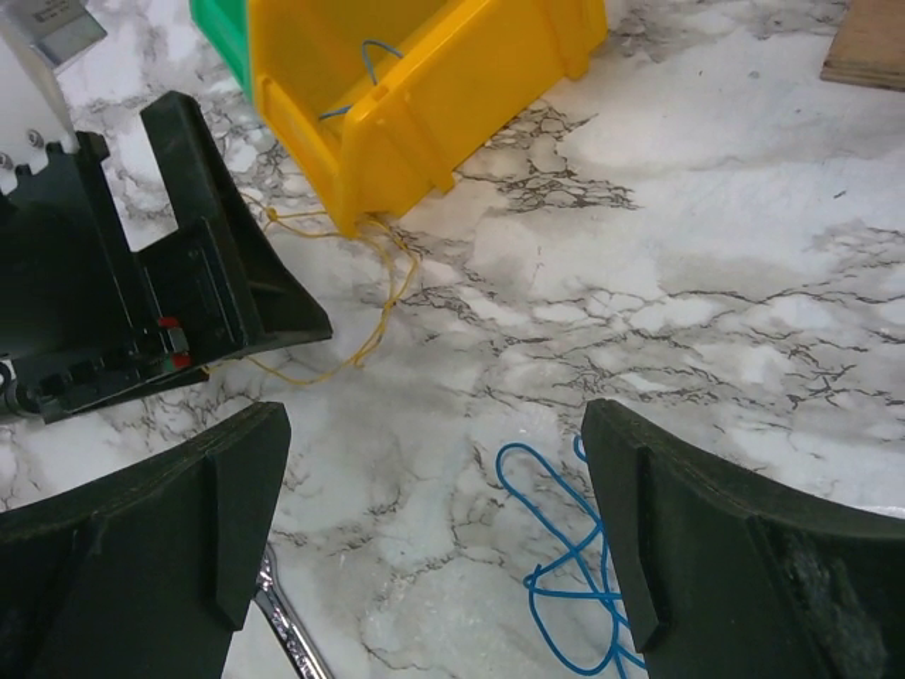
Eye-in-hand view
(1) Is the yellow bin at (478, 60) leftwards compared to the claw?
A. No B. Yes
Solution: A
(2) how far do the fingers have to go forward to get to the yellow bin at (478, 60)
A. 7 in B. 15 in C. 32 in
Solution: A
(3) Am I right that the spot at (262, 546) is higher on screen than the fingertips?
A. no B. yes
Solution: A
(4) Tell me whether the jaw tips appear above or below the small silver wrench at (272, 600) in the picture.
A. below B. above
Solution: B
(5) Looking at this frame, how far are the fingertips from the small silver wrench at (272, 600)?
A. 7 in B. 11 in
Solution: A
